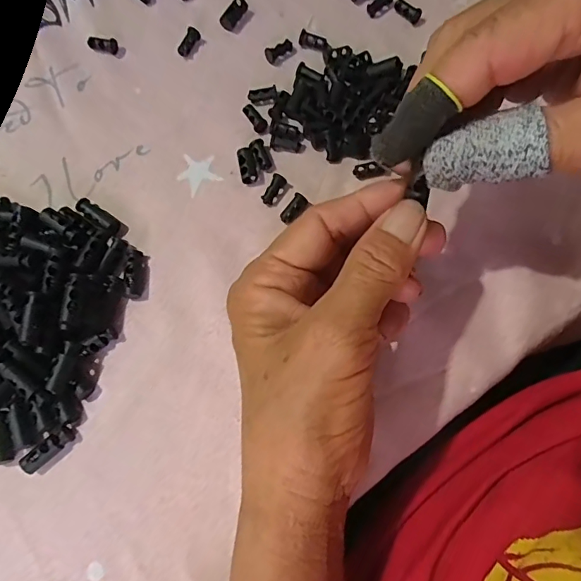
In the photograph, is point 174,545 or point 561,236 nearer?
point 174,545

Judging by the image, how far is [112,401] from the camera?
0.729 feet

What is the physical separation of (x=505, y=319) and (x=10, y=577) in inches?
10.31

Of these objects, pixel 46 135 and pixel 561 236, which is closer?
pixel 561 236

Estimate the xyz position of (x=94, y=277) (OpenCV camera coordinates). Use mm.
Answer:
(-98, -6, 228)

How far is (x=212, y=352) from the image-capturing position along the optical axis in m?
0.227

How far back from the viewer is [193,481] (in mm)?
213

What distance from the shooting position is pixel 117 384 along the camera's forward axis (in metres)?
0.224

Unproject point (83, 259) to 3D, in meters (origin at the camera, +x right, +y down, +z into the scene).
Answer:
(-0.103, -0.015, 0.229)

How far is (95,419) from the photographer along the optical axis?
0.221m

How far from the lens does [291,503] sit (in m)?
0.153

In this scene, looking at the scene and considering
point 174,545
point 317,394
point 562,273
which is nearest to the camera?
point 317,394

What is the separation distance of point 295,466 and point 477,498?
102 millimetres

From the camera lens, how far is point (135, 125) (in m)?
0.264

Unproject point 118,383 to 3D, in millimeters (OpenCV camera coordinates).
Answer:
(-85, 46, 224)

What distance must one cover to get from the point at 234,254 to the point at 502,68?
0.482ft

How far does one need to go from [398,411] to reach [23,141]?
0.255 metres

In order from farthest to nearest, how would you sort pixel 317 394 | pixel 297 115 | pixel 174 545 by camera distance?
pixel 297 115 → pixel 174 545 → pixel 317 394

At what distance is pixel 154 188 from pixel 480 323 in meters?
0.188

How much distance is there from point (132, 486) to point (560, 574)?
0.577 ft

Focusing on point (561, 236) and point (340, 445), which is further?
point (561, 236)

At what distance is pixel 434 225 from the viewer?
0.185m

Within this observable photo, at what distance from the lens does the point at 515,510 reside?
18.5cm
